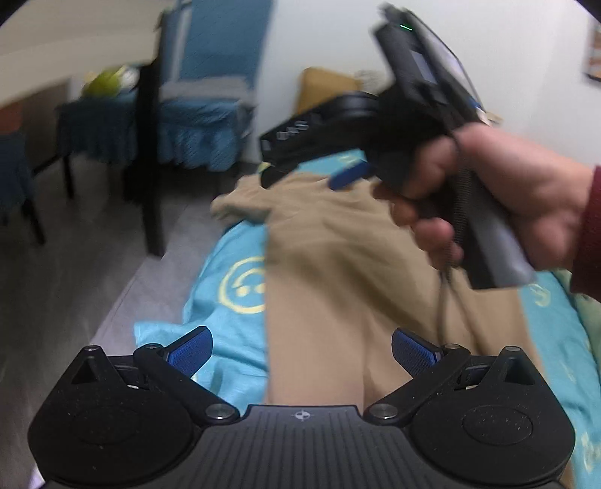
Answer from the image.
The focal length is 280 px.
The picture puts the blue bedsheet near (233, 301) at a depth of 261 millimeters.
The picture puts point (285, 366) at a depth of 200 millimeters.
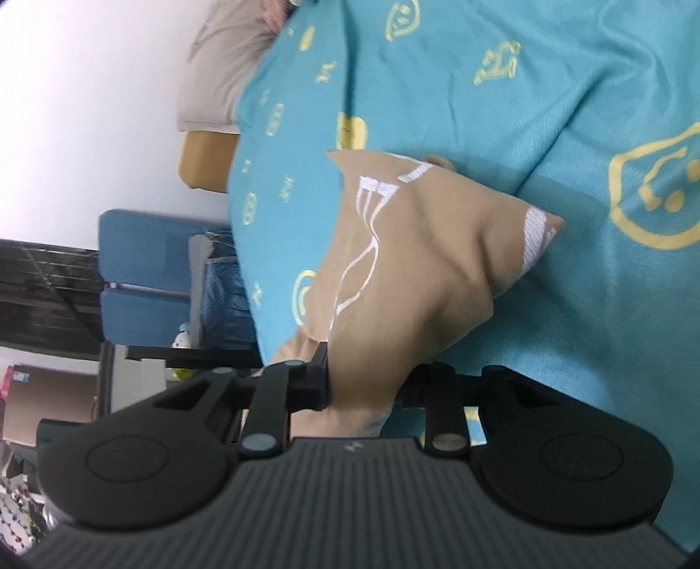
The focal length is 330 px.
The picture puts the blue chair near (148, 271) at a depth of 1258 millimeters.
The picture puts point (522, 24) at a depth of 172 millimeters.
